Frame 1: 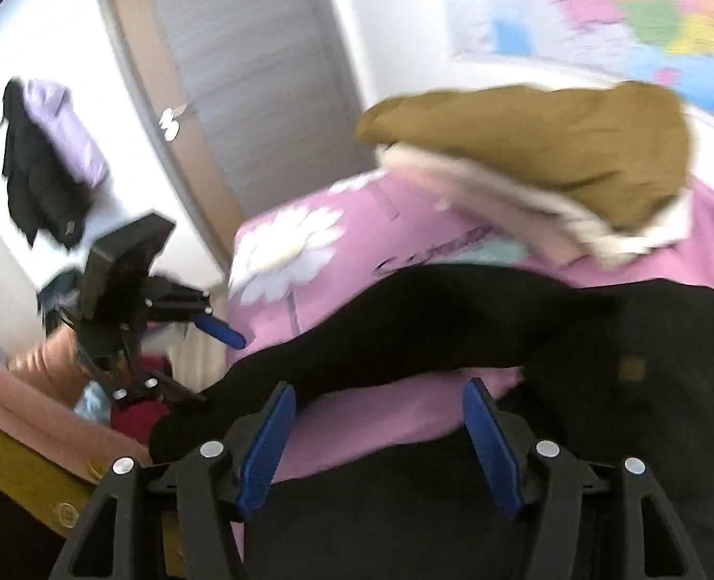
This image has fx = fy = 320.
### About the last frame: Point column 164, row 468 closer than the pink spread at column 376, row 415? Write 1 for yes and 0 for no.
1

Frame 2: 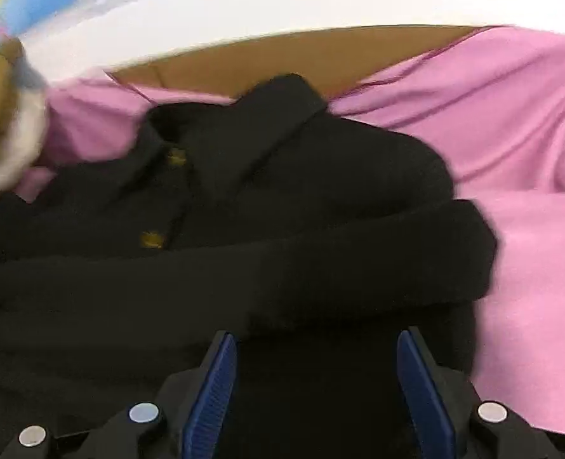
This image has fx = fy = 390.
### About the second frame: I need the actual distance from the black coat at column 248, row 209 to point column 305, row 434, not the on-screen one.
Estimated: 12.9 centimeters.

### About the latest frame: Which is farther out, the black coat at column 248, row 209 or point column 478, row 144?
Point column 478, row 144 lies farther out.

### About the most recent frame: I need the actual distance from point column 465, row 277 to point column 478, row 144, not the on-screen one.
Looks like 17.4 centimeters.

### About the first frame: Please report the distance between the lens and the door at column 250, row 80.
Estimated at 108.0 centimeters.

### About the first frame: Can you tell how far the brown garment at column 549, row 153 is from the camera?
Its depth is about 21.6 centimeters.

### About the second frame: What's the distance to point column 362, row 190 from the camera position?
Roughly 20.5 centimeters.

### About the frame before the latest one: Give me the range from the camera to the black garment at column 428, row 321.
Estimated at 21.8 centimeters.

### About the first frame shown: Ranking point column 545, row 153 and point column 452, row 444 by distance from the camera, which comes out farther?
I'd go with point column 545, row 153.

